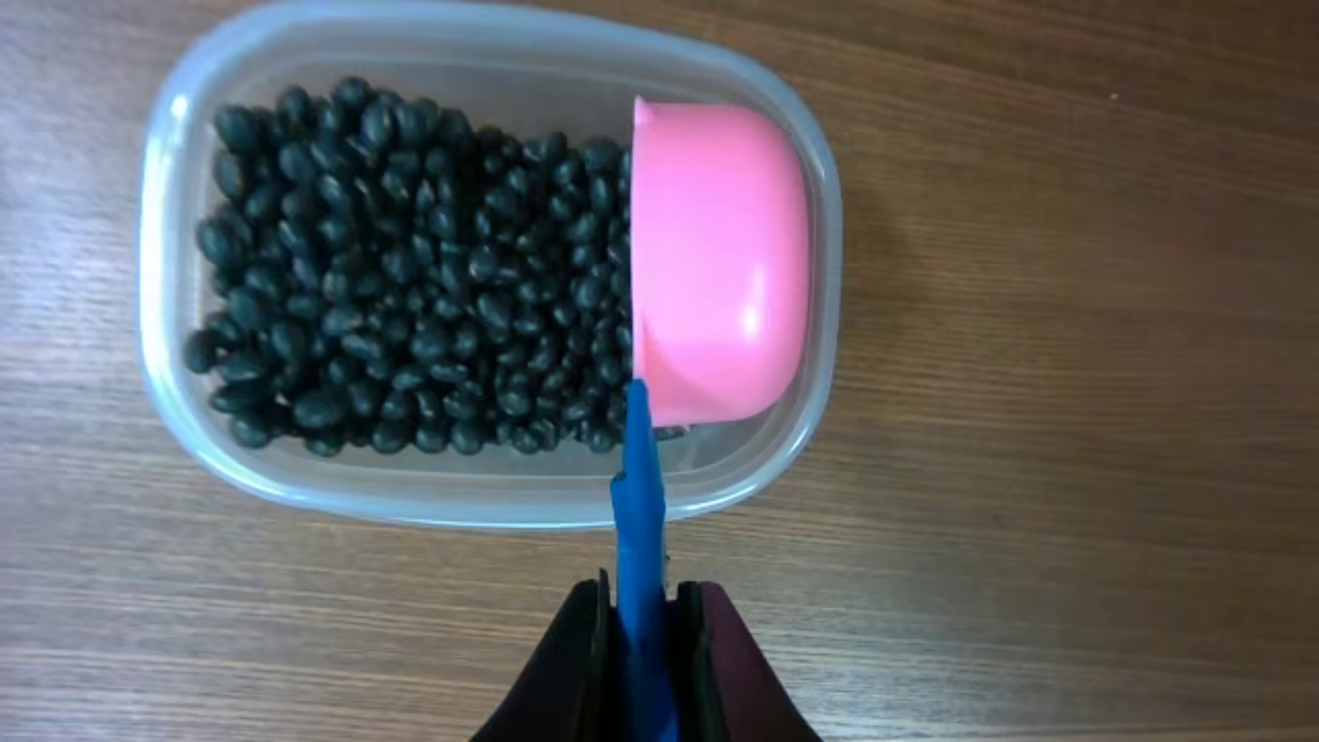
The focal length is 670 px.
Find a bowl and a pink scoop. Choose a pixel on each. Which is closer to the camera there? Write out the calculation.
Bowl: at (543, 71), depth ≈ 16.1 cm
Pink scoop: at (722, 225), depth ≈ 12.9 cm
Compare the depths: 12.9 < 16.1
Answer: pink scoop
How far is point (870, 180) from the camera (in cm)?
24.7
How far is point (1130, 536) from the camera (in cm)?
27.0
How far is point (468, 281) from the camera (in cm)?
16.9
